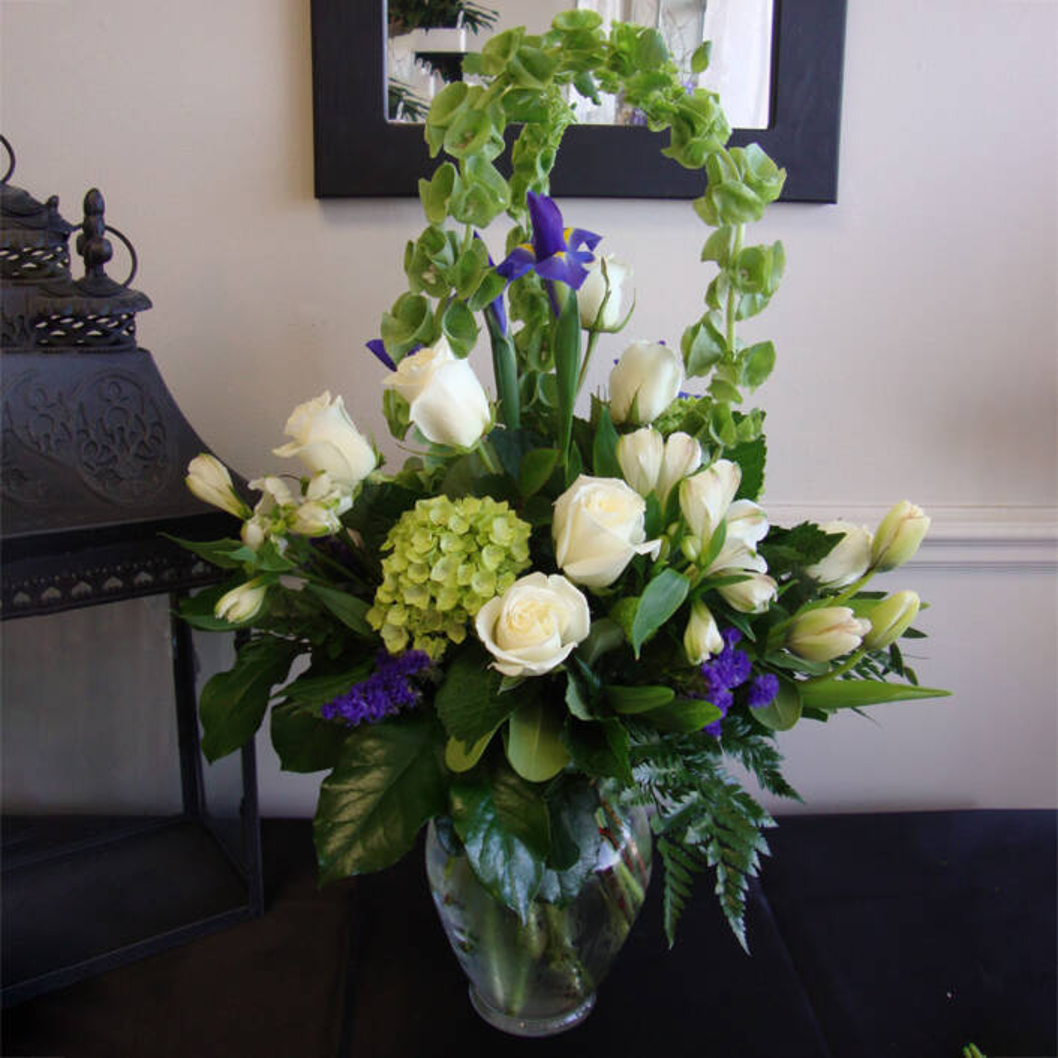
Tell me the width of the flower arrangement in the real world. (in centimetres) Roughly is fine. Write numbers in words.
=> Forty-six centimetres.
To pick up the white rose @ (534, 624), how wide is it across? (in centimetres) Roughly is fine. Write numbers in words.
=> Six centimetres.
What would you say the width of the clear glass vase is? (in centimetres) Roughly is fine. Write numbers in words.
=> Sixteen centimetres.
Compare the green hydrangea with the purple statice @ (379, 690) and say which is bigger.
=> The green hydrangea.
